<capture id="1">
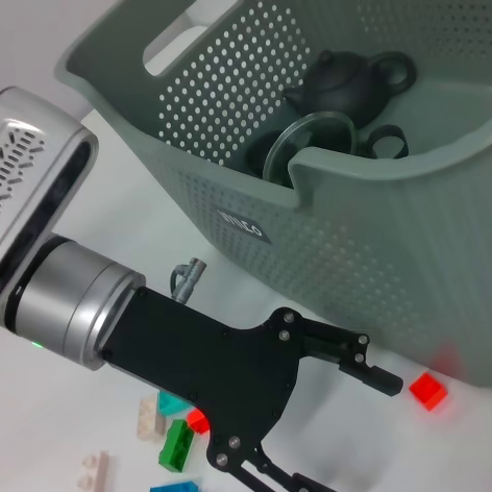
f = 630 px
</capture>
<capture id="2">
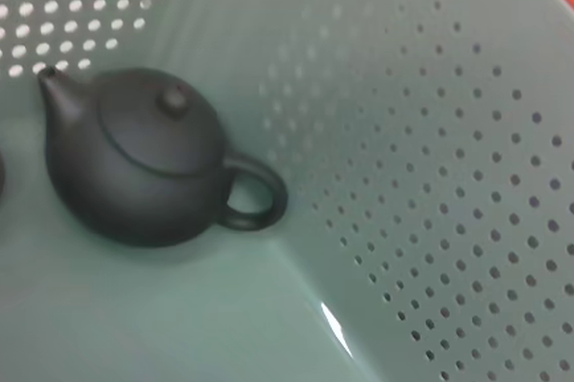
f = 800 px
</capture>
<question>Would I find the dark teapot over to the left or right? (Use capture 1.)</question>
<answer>right</answer>
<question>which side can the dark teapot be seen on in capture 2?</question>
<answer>left</answer>
